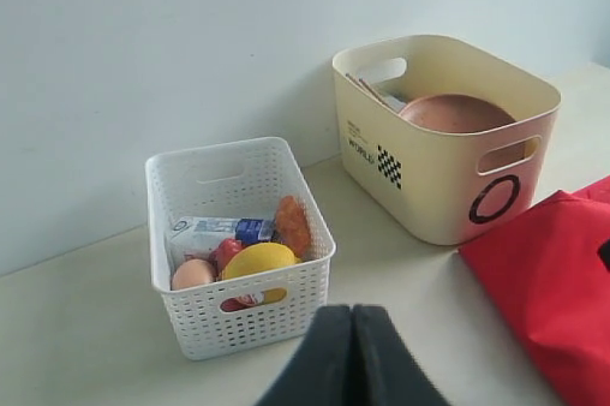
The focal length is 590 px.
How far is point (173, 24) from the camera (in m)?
0.577
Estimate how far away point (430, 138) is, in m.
0.559
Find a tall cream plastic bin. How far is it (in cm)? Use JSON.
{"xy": [420, 172], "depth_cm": 59.2}
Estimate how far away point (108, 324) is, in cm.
54.5
